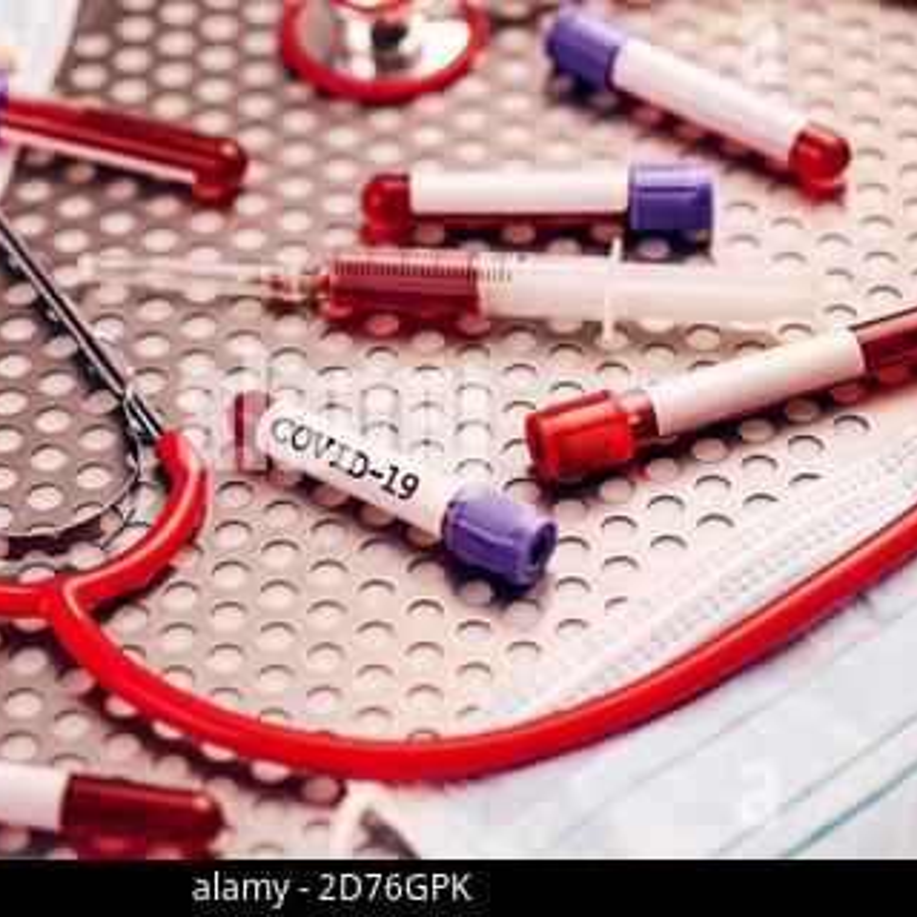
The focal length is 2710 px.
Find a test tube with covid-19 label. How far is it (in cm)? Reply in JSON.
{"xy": [399, 488], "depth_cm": 58.0}
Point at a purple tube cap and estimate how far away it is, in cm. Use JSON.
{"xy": [500, 534], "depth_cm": 56.7}
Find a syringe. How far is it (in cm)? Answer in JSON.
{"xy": [482, 287], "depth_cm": 62.3}
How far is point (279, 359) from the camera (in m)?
0.624
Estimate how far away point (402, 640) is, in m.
0.568
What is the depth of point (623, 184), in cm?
63.8
